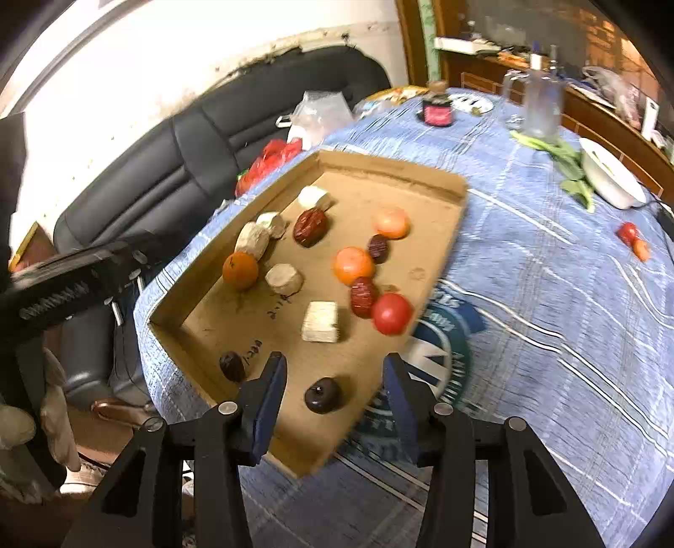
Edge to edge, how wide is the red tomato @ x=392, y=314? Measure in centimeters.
2.9cm.
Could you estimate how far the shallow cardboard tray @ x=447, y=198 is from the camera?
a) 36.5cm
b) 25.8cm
b)
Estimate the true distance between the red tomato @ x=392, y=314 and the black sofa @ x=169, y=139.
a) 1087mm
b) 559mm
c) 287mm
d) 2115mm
a)
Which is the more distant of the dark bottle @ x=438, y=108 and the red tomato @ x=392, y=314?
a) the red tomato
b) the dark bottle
b)
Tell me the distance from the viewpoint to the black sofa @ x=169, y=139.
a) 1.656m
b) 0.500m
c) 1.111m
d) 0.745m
d)
